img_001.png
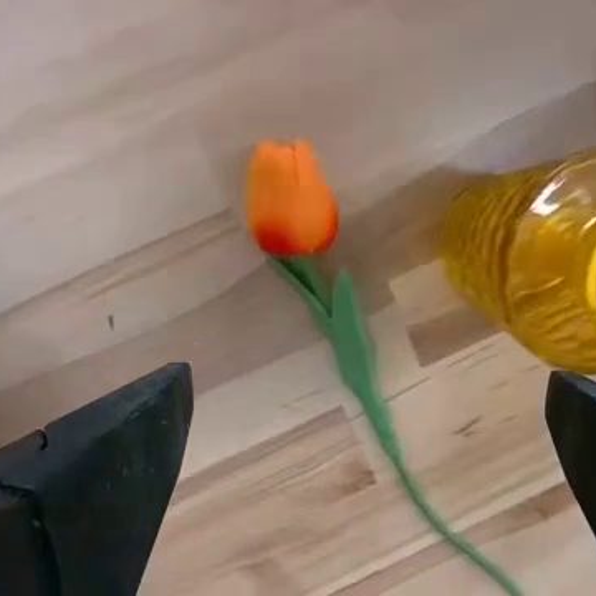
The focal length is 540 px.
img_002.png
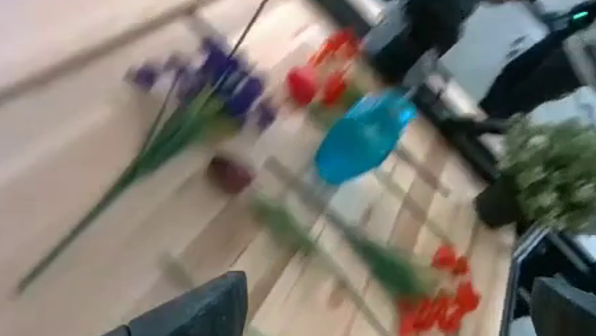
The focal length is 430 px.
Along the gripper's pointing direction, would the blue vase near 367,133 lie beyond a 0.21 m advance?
yes
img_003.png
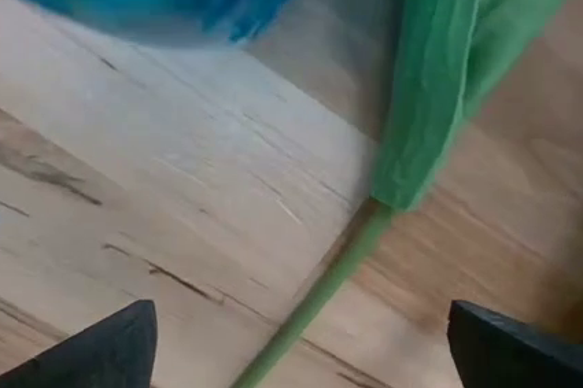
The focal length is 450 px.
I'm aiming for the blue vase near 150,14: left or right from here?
left
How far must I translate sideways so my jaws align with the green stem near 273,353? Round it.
0.01 m left
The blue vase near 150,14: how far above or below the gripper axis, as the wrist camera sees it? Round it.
0.07 m up
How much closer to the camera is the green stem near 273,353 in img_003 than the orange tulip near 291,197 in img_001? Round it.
0.07 m
